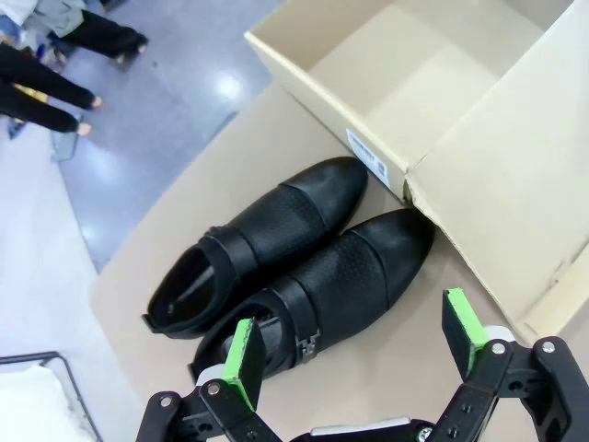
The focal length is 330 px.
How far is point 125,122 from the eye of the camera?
5.821 feet

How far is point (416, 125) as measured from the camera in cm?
34.0

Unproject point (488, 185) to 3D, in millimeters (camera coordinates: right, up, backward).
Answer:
(149, 32, -228)

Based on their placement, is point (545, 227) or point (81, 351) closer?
point (545, 227)

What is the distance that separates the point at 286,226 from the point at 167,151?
1.50 metres

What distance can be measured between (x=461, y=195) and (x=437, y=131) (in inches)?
5.31

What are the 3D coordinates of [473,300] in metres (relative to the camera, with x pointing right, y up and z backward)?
(0.183, -0.076, -0.305)

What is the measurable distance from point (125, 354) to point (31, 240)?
7.584 ft

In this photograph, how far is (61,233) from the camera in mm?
1833

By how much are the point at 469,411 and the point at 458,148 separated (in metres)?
0.20

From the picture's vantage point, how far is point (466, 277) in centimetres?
31.1

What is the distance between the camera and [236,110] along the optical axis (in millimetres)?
1493

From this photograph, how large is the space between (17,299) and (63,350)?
2.692 feet

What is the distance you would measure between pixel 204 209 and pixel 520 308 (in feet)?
1.26

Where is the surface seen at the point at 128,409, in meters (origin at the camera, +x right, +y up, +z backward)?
(-0.930, -1.015, -1.499)

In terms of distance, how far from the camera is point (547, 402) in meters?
0.07

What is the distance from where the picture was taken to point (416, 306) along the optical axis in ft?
1.06

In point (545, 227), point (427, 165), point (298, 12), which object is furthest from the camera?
point (298, 12)

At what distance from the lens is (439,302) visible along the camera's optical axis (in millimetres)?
317

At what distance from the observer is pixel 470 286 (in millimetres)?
308

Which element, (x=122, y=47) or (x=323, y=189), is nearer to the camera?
(x=323, y=189)

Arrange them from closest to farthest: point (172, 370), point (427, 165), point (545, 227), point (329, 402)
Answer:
point (427, 165), point (545, 227), point (329, 402), point (172, 370)

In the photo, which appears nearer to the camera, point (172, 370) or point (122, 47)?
point (172, 370)
